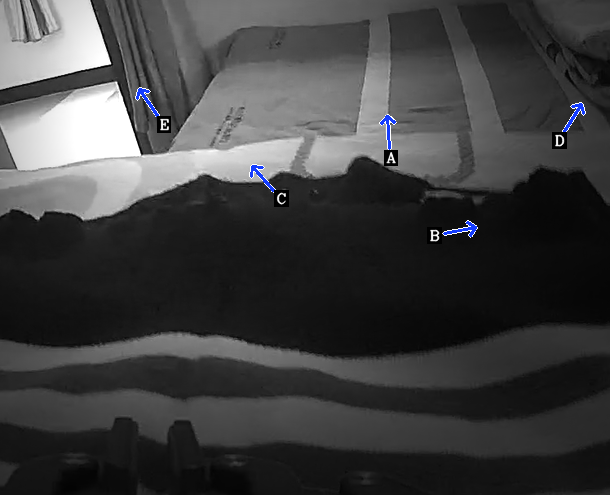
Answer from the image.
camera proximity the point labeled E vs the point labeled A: The point labeled A.
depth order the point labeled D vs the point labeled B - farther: The point labeled D.
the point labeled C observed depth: 35.9 cm.
